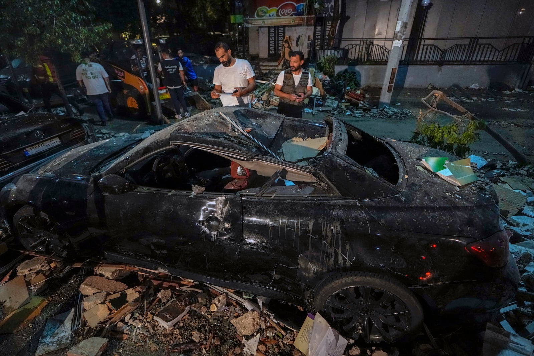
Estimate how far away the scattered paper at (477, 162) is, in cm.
466.4
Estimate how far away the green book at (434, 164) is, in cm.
250.4
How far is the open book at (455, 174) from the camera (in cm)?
233.2
